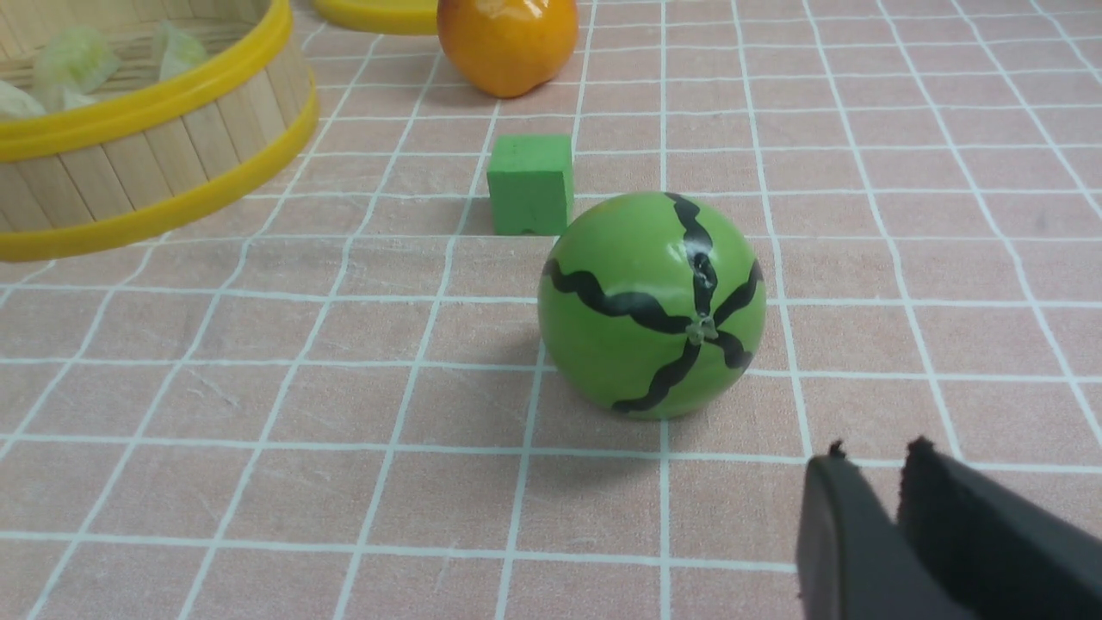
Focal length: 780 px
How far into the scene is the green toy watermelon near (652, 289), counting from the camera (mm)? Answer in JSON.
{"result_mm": 228}

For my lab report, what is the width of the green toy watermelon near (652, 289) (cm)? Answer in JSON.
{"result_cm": 7}

